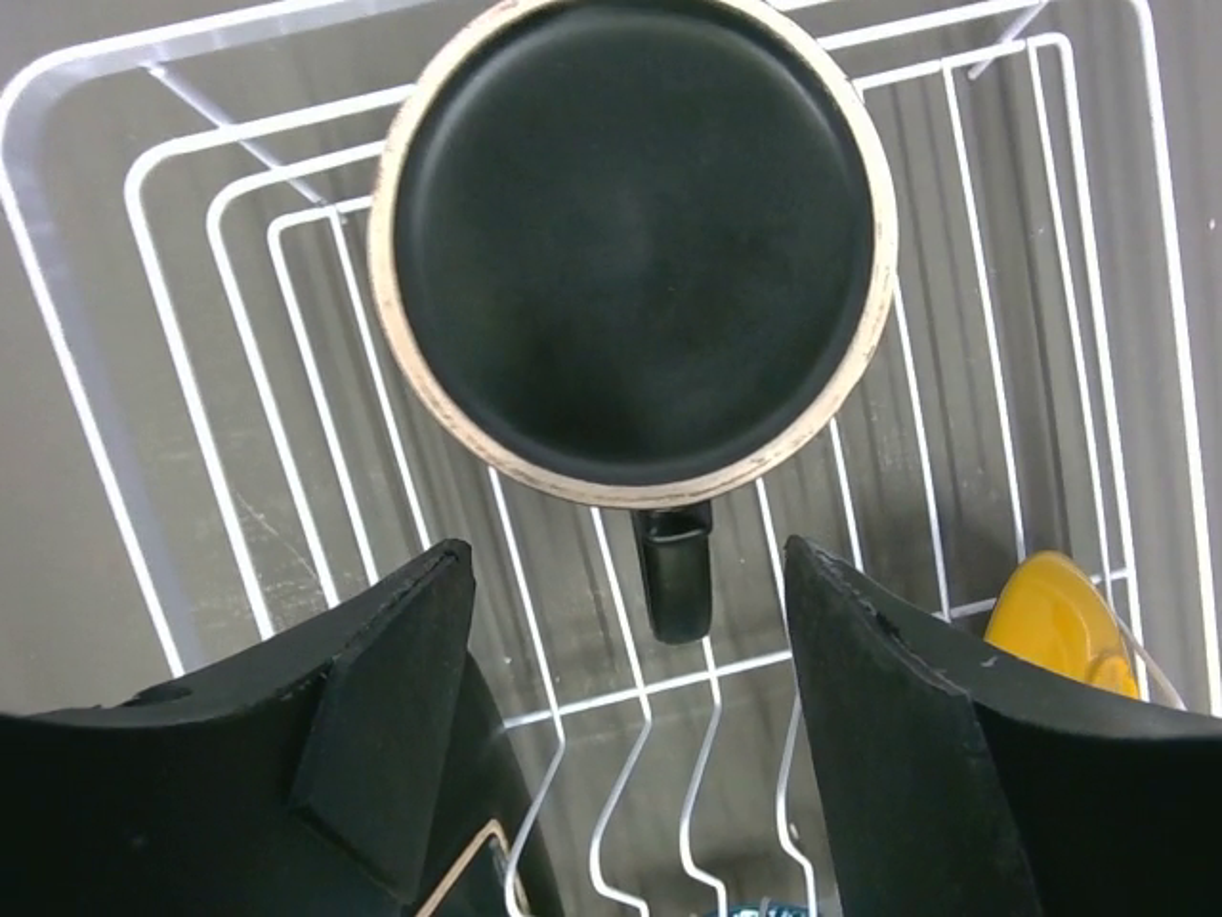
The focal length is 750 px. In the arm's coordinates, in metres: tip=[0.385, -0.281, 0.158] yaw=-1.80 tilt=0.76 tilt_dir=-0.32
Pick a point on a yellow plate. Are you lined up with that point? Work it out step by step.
Yellow plate: pixel (1051, 619)
Spot straight below the gripper: (618, 532)
Offset right in the picture ≈ 0.128 m
Offset up in the picture ≈ -0.036 m
Picture right, in the arm's axes = (cos(yaw), sin(yaw)) = (cos(-1.80), sin(-1.80)) = (-0.227, -0.974)
Picture up, in the arm's axes = (-sin(yaw), cos(yaw)) = (0.974, -0.227)
Move = offset right · picture right + offset up · picture up = 0.128 · (-0.227, -0.974) + (-0.036) · (0.974, -0.227) = (-0.064, -0.117) m
Goal = tip + move = (0.385, -0.281) + (-0.064, -0.117) = (0.321, -0.398) m
Distance to move = √((-0.064)² + (-0.117)²) = 0.133 m
Lined up (within 0.02 m)? 0.133 ≥ 0.02, so no
